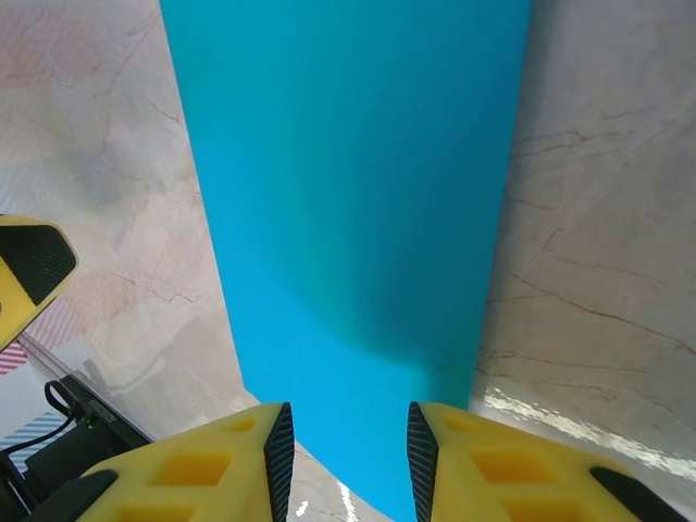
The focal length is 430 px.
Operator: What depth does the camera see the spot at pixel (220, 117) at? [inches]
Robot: roughly 4.4 in
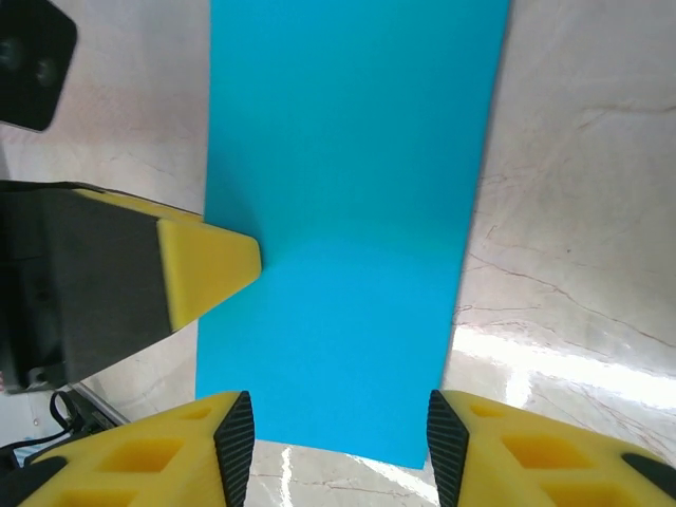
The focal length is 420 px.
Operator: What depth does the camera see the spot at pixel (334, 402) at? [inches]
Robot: roughly 6.6 in
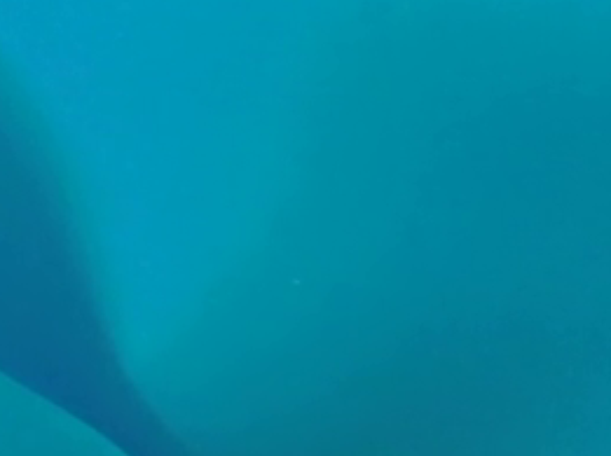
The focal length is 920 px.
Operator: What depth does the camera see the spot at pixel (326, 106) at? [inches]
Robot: roughly 3.0 in
